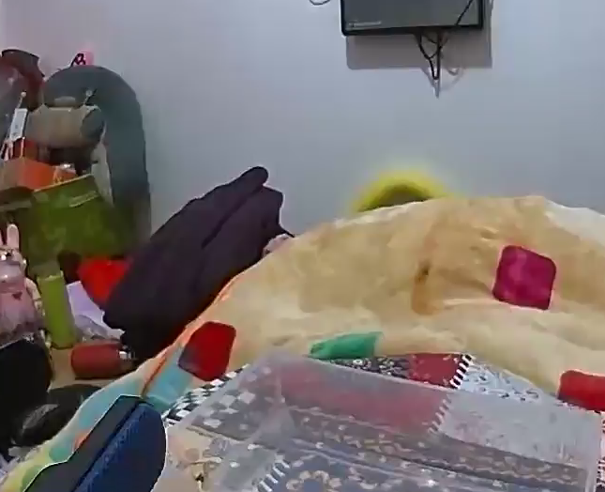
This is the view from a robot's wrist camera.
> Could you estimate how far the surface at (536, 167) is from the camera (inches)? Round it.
Maybe 59 inches.
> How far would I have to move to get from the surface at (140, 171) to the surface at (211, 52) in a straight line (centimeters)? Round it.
About 46 centimeters apart.
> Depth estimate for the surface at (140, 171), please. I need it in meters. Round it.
1.92 meters.
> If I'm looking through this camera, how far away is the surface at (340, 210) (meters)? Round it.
Roughly 1.77 meters.
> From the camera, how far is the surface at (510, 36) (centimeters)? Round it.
About 142 centimeters from the camera.
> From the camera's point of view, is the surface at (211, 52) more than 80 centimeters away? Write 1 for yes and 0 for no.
1
